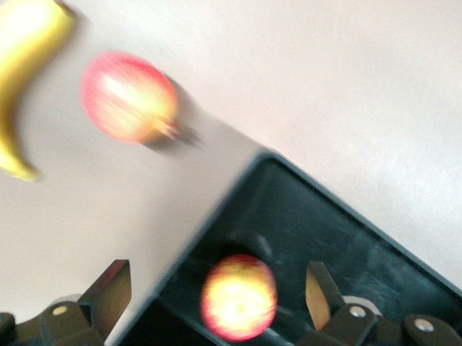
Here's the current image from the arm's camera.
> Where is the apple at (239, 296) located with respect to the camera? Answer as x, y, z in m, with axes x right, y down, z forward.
(0.002, 0.121, 0.273)
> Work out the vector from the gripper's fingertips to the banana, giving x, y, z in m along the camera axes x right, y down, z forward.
(-0.182, -0.192, 0.113)
